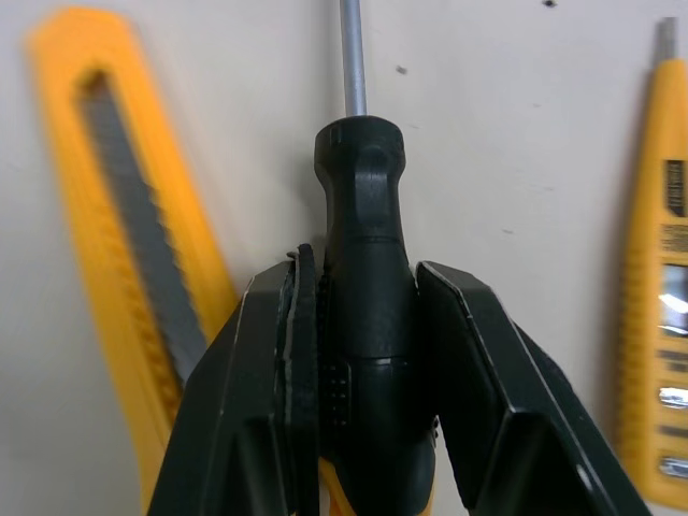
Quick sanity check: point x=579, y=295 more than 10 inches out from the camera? No.
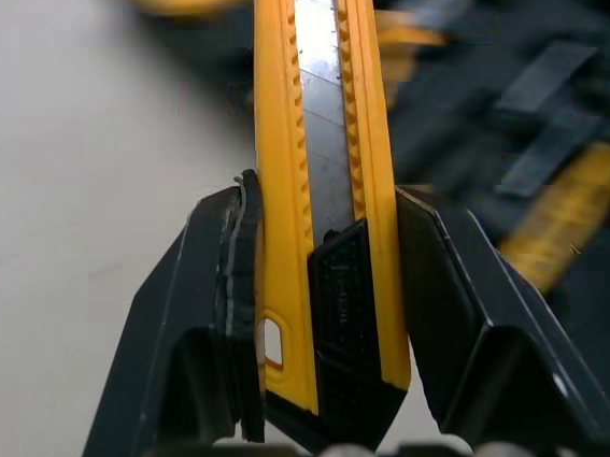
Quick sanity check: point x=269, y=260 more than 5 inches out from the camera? No.
